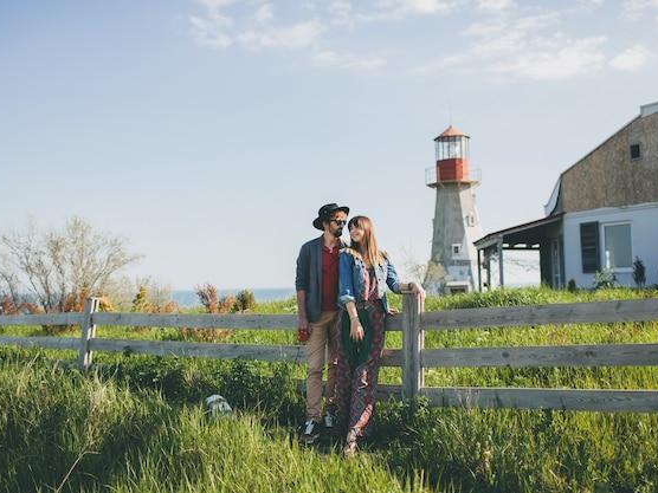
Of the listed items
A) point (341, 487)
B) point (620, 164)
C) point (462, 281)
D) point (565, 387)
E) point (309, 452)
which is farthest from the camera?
point (462, 281)

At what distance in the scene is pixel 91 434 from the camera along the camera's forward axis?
18.3 ft

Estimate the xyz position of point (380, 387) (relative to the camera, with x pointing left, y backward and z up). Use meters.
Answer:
(-0.49, -6.24, -1.35)

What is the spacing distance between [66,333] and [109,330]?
1846mm

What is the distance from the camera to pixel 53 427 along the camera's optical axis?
6.07 meters

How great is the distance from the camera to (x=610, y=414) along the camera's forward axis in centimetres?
526

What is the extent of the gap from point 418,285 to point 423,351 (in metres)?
0.64

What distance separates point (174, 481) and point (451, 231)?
33.6 meters

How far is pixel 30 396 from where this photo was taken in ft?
22.9

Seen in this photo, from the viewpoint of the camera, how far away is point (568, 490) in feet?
14.2

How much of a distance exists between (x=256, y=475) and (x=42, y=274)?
23.8 m

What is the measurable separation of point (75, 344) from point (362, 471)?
6040 millimetres

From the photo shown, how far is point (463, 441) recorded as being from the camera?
4.82 m

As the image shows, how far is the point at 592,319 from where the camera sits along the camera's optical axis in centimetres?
523

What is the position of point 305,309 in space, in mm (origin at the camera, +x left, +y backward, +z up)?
(213, -6002, -577)

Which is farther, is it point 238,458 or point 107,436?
point 107,436

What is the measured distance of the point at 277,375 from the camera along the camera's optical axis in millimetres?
6768

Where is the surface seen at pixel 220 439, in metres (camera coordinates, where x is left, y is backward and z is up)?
(0.84, -5.05, -1.50)

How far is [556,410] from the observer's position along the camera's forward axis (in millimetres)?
5255

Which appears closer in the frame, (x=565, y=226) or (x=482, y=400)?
(x=482, y=400)

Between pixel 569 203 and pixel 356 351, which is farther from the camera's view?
pixel 569 203

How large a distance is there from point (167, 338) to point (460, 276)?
27445mm

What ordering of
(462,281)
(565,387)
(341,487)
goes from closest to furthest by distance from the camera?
(341,487)
(565,387)
(462,281)
